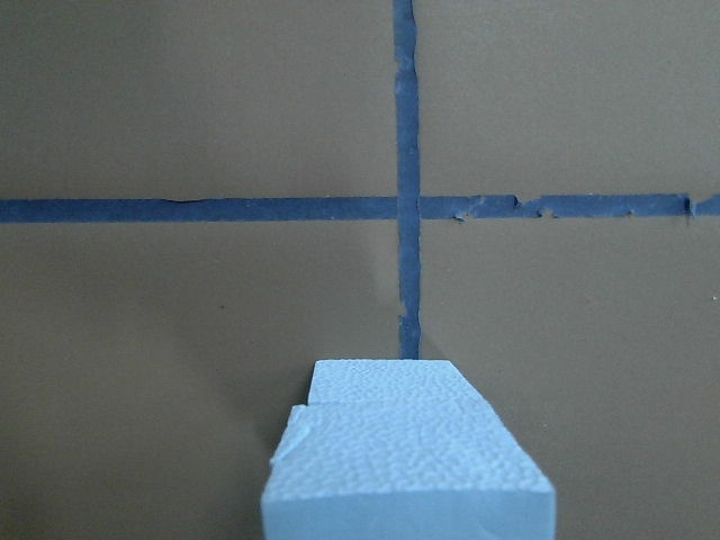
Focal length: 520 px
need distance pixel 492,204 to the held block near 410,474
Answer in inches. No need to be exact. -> About 6 in
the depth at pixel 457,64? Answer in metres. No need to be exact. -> About 0.22 m
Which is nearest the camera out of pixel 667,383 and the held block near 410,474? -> The held block near 410,474
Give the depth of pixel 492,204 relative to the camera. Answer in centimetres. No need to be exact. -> About 23 cm
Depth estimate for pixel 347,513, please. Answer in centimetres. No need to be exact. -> About 11 cm
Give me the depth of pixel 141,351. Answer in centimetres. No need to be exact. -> About 23 cm
